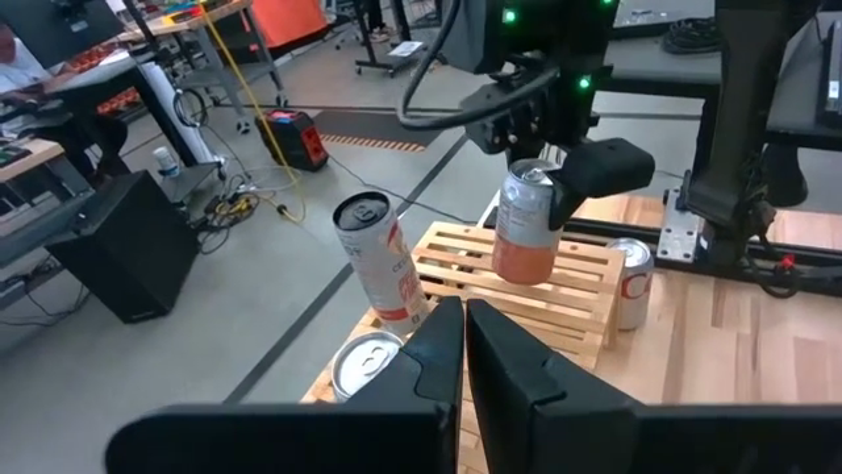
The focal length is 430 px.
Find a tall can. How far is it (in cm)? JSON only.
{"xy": [366, 224], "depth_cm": 37.1}
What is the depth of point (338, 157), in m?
3.21
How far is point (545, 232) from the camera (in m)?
0.40
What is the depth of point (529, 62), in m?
0.32
